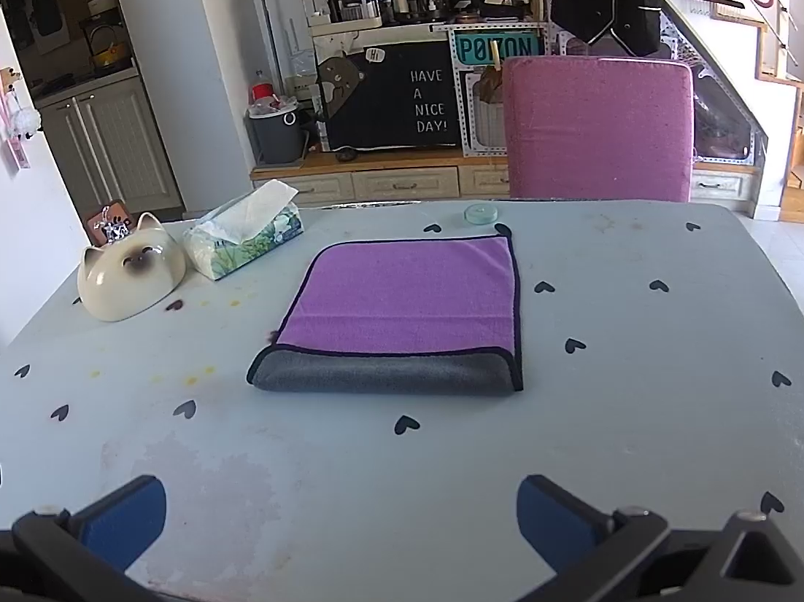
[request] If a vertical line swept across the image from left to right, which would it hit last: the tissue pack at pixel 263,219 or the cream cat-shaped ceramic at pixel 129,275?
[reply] The tissue pack
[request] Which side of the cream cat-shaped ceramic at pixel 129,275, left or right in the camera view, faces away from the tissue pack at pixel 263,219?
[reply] Left
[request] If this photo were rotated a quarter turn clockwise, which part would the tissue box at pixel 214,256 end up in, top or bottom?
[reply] Top
